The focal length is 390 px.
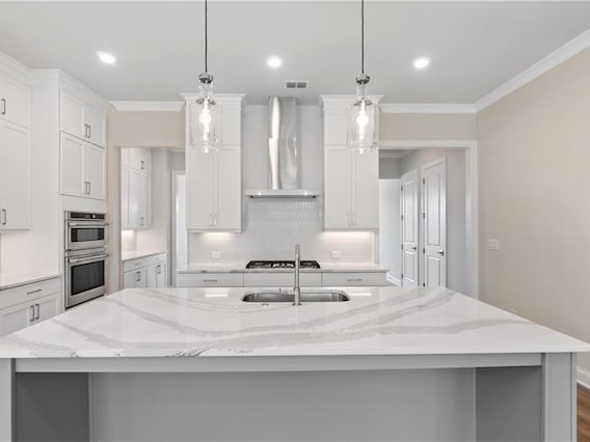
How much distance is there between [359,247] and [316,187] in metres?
0.89

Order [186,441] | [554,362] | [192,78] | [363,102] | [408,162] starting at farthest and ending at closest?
[408,162], [192,78], [363,102], [186,441], [554,362]

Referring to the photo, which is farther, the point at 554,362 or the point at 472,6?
the point at 472,6

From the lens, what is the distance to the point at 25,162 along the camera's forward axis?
349cm

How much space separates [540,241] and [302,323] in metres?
2.83

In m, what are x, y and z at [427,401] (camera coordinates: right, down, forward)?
(0.60, 0.82, 1.78)

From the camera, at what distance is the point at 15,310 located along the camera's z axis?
9.75ft

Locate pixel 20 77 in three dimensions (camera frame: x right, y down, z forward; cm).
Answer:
(-242, -127, 342)

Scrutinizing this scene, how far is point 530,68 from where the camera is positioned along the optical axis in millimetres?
3572

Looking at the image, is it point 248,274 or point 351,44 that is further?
point 248,274

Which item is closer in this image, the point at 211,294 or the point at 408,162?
the point at 211,294

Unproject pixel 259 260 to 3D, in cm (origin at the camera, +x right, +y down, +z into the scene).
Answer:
(-42, 47, 458)

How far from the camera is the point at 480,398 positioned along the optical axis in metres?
1.73

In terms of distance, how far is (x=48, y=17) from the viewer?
2689 mm

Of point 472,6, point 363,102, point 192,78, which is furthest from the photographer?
point 192,78

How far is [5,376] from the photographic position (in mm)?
1345

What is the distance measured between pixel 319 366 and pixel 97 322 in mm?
989

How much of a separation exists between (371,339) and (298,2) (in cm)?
218

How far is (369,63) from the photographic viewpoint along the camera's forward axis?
3.47 m

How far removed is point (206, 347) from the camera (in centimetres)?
135

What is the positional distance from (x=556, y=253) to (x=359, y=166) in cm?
201

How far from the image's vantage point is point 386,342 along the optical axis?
139 cm

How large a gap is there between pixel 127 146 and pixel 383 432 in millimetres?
4086
